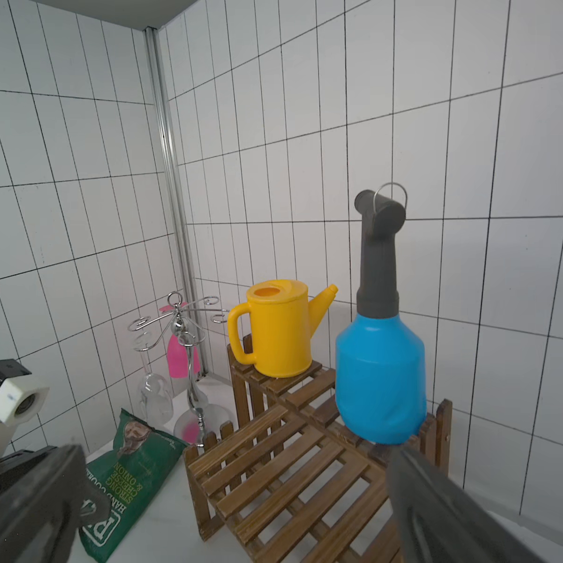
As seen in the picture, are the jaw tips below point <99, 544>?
No.
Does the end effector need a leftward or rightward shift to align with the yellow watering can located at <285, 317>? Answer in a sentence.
Measured against the claw, the yellow watering can located at <285, 317> lies right.
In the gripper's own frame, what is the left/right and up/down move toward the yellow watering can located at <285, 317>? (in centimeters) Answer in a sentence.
The sideways and vertical offset from the gripper's axis to the yellow watering can located at <285, 317> is 6.7 cm right and 16.0 cm down.
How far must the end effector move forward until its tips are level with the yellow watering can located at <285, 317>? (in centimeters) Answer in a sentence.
The approach depth from the fingertips to the yellow watering can located at <285, 317> is about 32.5 cm.
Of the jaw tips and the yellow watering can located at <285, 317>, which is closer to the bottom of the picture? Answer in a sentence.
The jaw tips are closer to the bottom edge than the yellow watering can located at <285, 317>.
